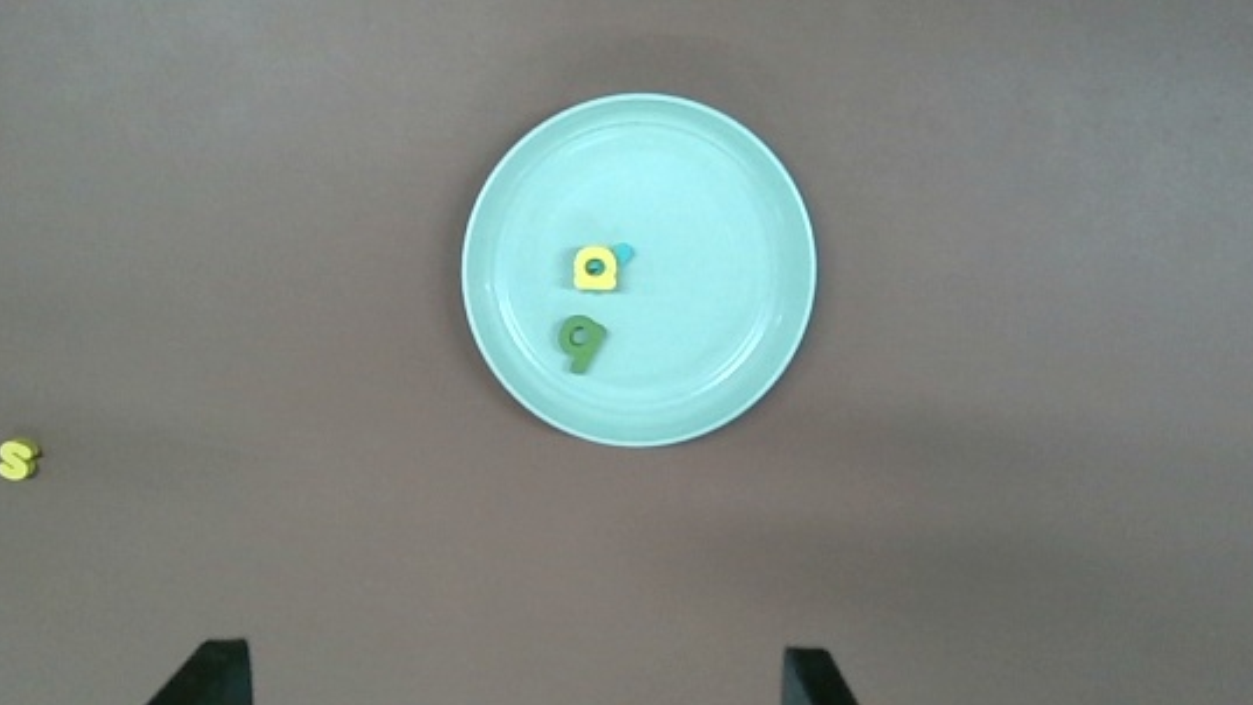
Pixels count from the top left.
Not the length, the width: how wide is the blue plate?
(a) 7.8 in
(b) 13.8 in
a
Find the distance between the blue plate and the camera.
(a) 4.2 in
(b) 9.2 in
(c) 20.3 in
c
